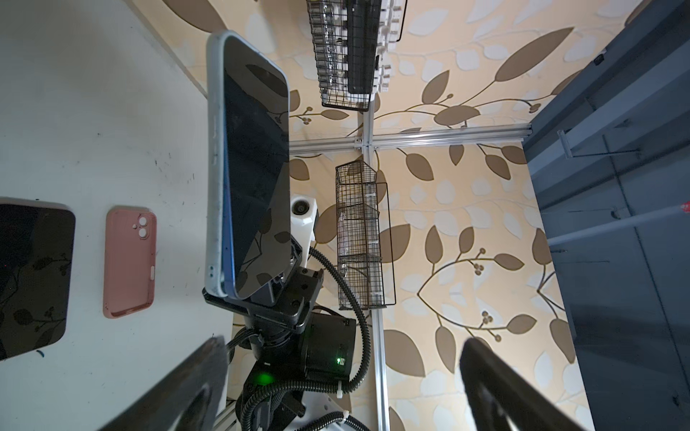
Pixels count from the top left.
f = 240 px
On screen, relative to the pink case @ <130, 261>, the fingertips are lower.
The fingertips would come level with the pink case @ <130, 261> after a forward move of 0.25 meters.
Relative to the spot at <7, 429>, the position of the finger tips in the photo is higher.
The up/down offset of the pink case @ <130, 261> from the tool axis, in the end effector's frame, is 0.15 meters down.
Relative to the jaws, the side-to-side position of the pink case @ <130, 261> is 0.34 meters left.
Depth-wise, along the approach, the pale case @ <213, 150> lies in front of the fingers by 0.07 meters.
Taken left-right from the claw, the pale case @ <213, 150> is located 0.07 meters left.
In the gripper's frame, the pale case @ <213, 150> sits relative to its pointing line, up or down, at 0.06 meters up.
